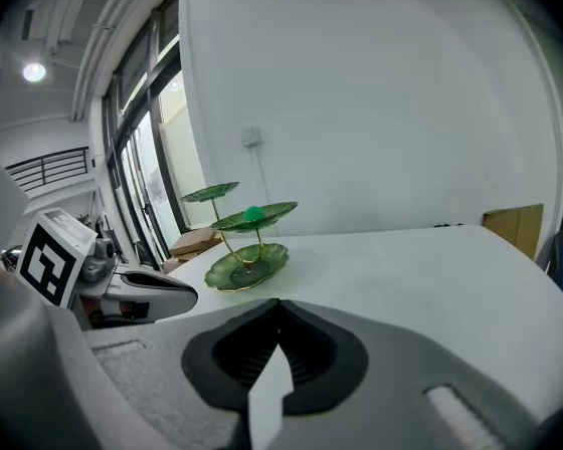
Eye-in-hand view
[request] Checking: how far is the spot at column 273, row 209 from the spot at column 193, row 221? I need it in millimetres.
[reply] ~1519 mm.
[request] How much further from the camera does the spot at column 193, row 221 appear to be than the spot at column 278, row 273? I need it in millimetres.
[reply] ~1148 mm.
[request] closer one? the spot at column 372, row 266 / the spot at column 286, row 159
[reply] The spot at column 372, row 266.
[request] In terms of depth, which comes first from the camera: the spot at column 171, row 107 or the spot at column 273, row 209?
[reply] The spot at column 273, row 209.
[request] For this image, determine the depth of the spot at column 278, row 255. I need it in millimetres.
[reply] ~443 mm.
